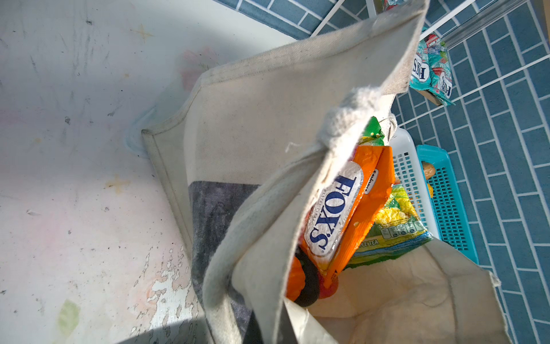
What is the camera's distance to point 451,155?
650mm

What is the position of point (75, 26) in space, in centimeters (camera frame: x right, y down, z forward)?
(-25.1, -19.9, 25.3)

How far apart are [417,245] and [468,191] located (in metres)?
0.634

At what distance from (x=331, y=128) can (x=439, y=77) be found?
549mm

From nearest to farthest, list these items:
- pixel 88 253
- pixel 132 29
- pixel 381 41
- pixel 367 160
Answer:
pixel 381 41 < pixel 367 160 < pixel 88 253 < pixel 132 29

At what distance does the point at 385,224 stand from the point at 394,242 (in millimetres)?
22

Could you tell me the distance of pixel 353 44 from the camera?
0.095m

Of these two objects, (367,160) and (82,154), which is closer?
(367,160)

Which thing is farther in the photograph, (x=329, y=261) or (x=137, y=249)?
(x=137, y=249)

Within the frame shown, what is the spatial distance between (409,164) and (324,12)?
1.340ft

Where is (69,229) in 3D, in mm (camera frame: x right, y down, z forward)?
(-220, 42, 213)

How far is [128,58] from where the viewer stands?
278mm

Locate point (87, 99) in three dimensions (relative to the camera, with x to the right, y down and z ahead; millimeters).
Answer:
(-228, -106, 244)

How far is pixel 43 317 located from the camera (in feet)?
0.624

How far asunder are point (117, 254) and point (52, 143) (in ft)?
0.455

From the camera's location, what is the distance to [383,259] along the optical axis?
22.4 centimetres

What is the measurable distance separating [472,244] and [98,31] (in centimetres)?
101.6

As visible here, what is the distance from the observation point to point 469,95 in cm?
60.5

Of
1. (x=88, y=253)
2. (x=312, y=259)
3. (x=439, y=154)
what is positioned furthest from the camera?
(x=439, y=154)

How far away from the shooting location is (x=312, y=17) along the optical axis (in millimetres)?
476

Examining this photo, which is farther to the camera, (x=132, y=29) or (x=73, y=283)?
(x=132, y=29)

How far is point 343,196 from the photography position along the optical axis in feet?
0.575

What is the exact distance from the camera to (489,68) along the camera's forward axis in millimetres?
570
